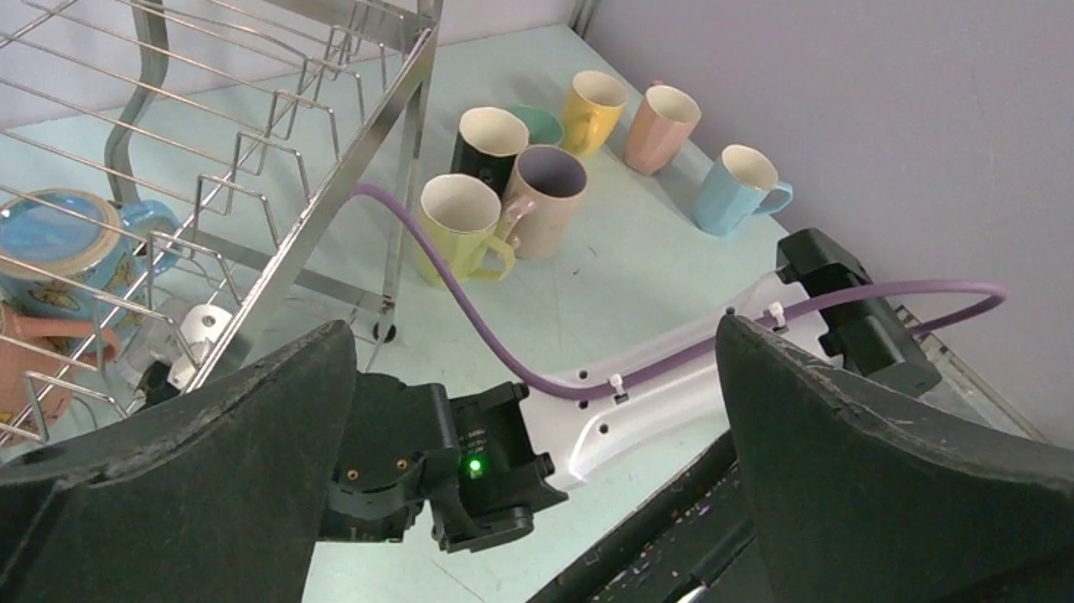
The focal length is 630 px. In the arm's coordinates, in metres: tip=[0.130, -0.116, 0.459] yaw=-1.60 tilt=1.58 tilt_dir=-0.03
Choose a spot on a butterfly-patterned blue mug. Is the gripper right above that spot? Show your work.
Butterfly-patterned blue mug: at (71, 244)
Going straight down, the gripper lands: below the picture
Gap right in the picture ≈ -0.261 m
Gap up in the picture ≈ 0.211 m
Picture right, in the arm's axes = (cos(yaw), sin(yaw)) = (cos(-1.60), sin(-1.60)) = (-0.029, -1.000)
Picture up, in the arm's axes = (-sin(yaw), cos(yaw)) = (1.000, -0.029)
Move = gap right × picture right + gap up × picture up = -0.261 × (-0.029, -1.000) + 0.211 × (1.000, -0.029) = (0.219, 0.255) m
Goal = tip + move = (0.130, -0.116) + (0.219, 0.255) = (0.349, 0.139) m
Length of the move = √(0.219² + 0.255²) = 0.336 m
Lined up (within 0.02 m)? 0.336 ≥ 0.02, so no
